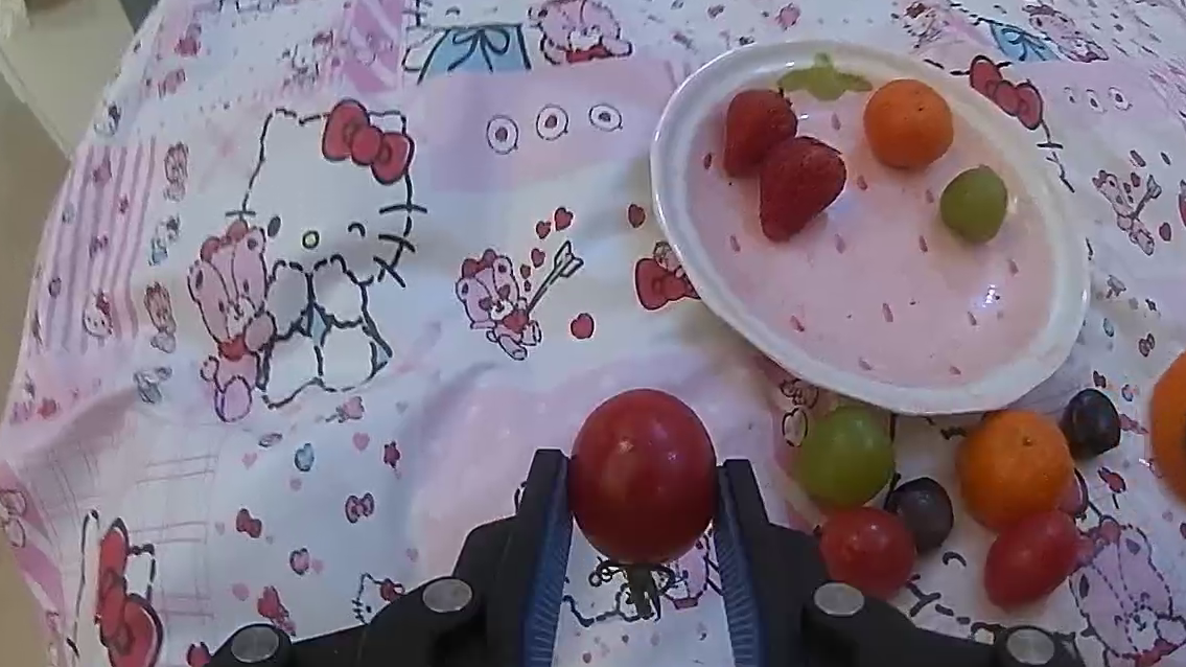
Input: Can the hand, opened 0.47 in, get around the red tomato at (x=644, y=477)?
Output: Nope.
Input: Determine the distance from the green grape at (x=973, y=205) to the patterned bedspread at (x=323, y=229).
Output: Looks like 26.9 cm.
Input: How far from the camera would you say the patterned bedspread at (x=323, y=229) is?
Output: About 22.6 cm.
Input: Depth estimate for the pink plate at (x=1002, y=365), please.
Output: That's 22.1 cm.
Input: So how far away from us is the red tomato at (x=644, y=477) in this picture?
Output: Maybe 11.0 cm.
